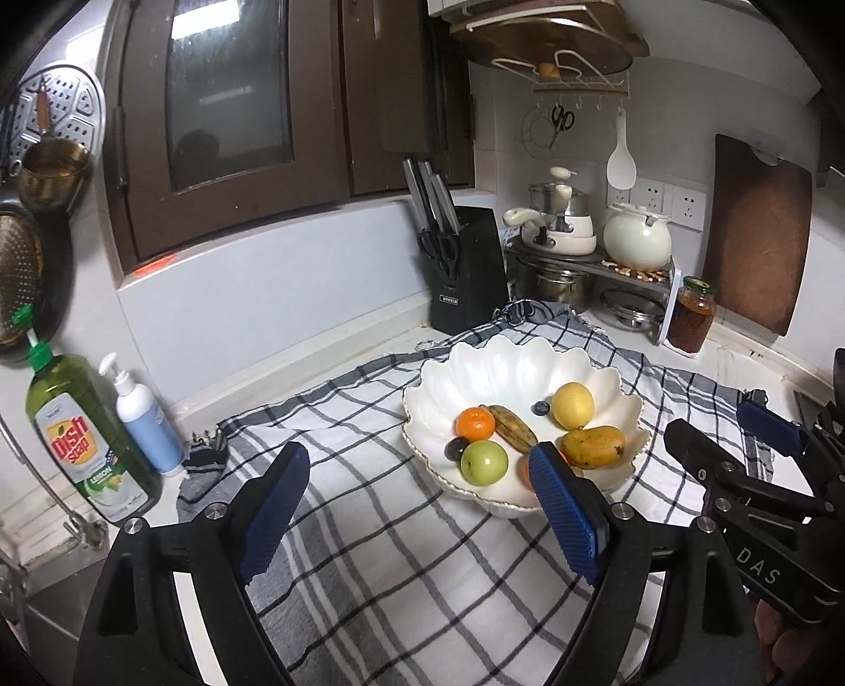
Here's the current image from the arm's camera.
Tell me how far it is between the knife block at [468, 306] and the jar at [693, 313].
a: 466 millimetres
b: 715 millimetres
a: 466 millimetres
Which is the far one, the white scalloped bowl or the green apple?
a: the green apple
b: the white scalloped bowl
b: the white scalloped bowl
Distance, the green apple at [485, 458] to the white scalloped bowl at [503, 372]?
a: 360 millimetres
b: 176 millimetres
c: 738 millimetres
b: 176 millimetres
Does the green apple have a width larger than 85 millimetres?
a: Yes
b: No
b: No
